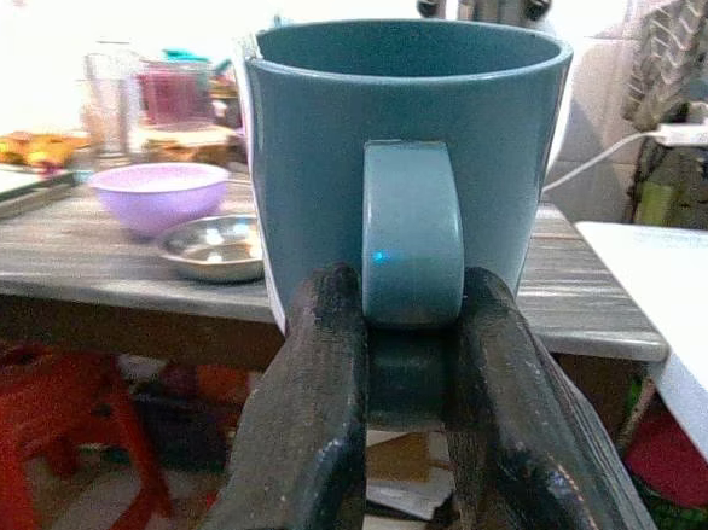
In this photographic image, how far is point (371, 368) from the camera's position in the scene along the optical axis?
8.0 centimetres

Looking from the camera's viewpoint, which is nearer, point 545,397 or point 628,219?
point 545,397

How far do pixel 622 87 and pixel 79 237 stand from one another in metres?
0.92

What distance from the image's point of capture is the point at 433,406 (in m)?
0.08

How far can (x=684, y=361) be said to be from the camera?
13.55 inches

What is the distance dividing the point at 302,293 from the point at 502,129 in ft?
0.16

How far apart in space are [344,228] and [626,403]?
1.283 feet

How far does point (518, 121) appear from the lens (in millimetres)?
91

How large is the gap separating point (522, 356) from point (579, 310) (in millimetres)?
379

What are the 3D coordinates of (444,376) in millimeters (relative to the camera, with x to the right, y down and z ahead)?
(15, 18, 80)

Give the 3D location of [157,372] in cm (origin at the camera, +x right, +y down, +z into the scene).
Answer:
(-42.4, 23.2, 106.2)

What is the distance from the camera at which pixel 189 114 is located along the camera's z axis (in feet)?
2.83

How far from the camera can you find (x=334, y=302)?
79 millimetres

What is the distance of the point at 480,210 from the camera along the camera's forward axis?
3.93 inches

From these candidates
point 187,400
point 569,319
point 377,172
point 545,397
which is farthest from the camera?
point 187,400

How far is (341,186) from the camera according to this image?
0.308 feet

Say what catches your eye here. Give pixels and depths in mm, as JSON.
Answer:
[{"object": "teal mug", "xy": [404, 159], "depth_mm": 83}]
